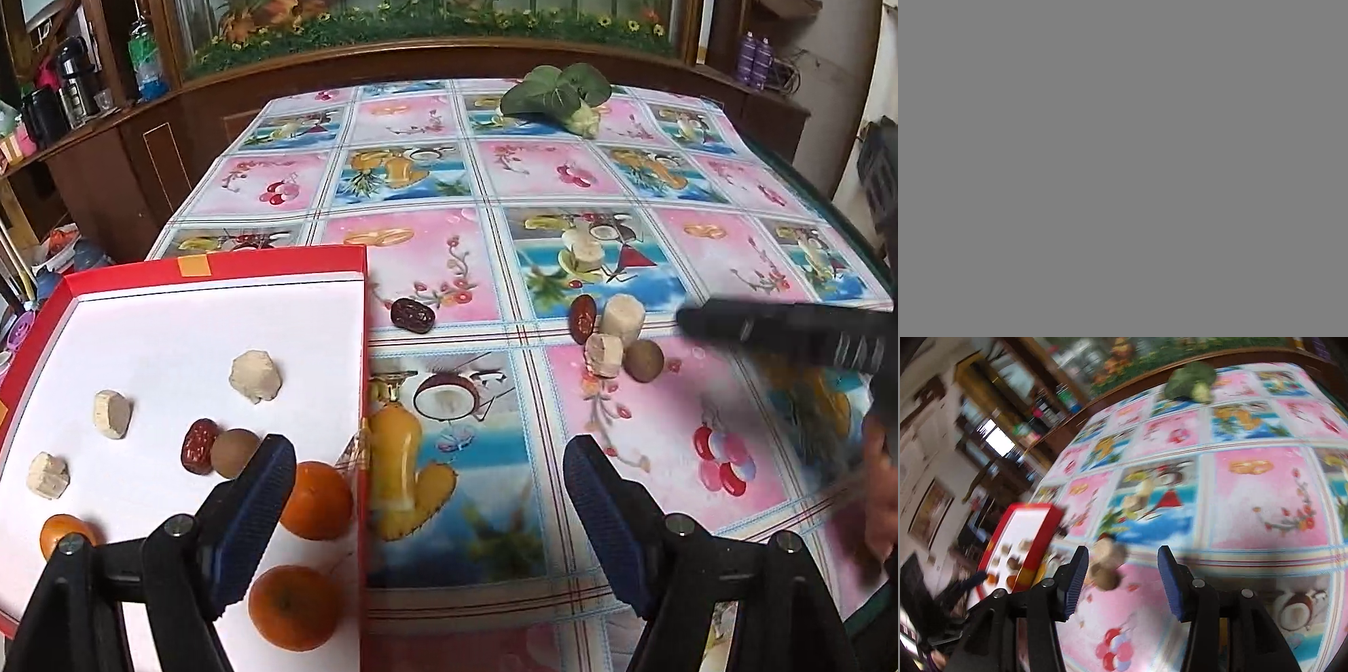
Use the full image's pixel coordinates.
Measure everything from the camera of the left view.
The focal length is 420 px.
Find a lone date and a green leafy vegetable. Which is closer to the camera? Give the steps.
Lone date: at (414, 314), depth ~ 23.9 cm
Green leafy vegetable: at (560, 92), depth ~ 43.0 cm
Comparison: 23.9 < 43.0
Closer: lone date
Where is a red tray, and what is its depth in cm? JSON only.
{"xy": [271, 265], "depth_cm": 26.2}
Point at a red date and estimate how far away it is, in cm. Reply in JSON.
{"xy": [200, 443], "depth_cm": 16.9}
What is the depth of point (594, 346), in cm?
21.4
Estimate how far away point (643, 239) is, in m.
0.302
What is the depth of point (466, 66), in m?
1.106
